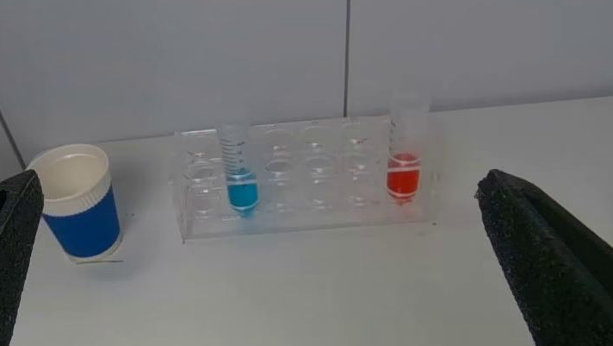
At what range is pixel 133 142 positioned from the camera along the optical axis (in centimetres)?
64.7

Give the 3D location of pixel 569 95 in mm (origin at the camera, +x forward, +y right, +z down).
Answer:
(707, 301, -89)

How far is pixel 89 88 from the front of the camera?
0.612 meters

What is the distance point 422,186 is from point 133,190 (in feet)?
0.981

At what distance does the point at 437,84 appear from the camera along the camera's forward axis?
67.1cm

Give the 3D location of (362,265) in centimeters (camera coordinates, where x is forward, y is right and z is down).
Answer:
(49.9, 4.7, 8.1)

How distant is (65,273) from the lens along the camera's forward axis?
495 millimetres

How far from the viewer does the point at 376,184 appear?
0.561m

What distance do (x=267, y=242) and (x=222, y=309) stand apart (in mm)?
83

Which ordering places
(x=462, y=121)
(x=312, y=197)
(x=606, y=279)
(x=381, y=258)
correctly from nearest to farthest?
1. (x=606, y=279)
2. (x=381, y=258)
3. (x=312, y=197)
4. (x=462, y=121)

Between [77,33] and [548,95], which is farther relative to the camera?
[548,95]

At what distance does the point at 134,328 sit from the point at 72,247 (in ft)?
0.343

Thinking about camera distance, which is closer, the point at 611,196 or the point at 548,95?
the point at 611,196

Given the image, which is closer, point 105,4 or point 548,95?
point 105,4

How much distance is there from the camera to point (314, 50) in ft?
2.027

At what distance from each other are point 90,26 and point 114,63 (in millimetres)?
48

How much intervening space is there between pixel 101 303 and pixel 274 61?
317 millimetres

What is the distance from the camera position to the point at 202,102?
0.643 meters

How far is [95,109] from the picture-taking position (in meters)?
0.631

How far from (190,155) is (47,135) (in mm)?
196

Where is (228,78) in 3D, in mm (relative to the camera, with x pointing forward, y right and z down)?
(626, -90, -106)

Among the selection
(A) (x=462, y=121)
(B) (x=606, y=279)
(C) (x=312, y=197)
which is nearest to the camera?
(B) (x=606, y=279)

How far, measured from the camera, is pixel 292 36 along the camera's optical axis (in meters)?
0.603
